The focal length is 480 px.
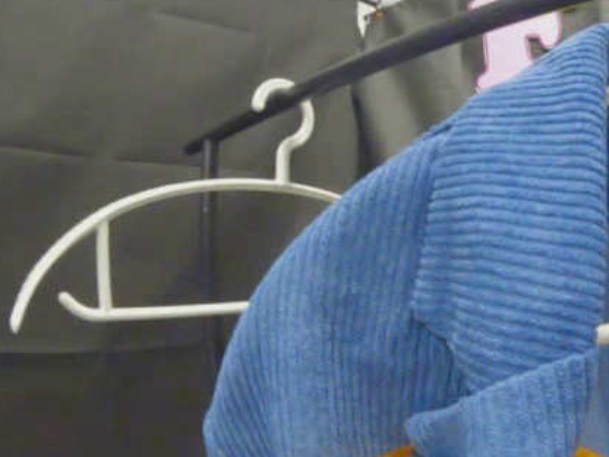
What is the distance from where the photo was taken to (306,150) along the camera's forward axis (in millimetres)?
1127

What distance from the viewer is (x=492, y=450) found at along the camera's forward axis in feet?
0.29

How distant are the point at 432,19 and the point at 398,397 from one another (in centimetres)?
125.0

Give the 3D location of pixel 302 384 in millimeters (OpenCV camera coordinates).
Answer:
(-3, 51, 132)

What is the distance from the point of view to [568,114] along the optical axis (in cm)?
10.6

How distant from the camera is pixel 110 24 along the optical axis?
927mm

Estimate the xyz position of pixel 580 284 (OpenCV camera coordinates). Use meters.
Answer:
(0.059, 0.015, 0.089)

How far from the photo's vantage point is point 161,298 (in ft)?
3.02

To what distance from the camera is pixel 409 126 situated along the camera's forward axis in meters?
1.07

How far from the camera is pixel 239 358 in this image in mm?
144

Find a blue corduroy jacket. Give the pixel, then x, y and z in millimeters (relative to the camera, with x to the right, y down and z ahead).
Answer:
(488, 259), at (45, 9, 110)

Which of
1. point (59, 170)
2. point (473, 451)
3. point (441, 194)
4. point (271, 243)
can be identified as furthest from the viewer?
point (271, 243)

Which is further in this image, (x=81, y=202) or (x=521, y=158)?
(x=81, y=202)

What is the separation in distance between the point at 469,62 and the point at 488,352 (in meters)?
1.08

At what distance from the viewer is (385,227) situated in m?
0.14

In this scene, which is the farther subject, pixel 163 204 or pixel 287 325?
pixel 163 204

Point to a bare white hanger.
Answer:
[166, 245]

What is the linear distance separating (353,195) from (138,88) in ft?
3.13

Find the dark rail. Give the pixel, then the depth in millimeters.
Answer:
(546,3), 194 millimeters

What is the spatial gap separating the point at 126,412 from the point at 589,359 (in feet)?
3.13
